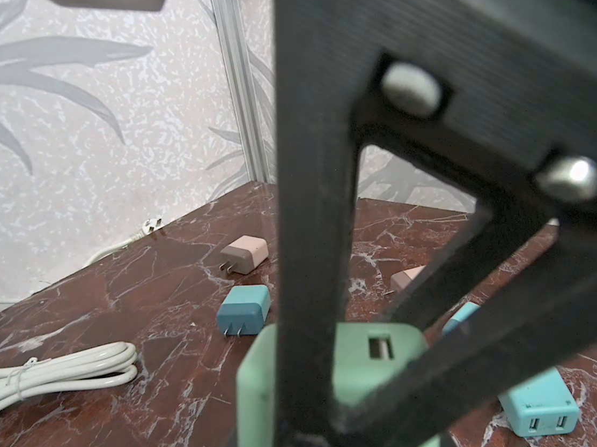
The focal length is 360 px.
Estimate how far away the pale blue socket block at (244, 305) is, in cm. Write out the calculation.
Real size ≈ 4.7 cm
Opposite edges: (244, 285), (244, 334)
Size in pixels = 334 - 285 = 49 px
Distance from the camera = focal length * real size / size in pixels = 360 * 4.7 / 49 = 34.5 cm
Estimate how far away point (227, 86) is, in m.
0.71
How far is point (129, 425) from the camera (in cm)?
28.2
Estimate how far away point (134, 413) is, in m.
0.29
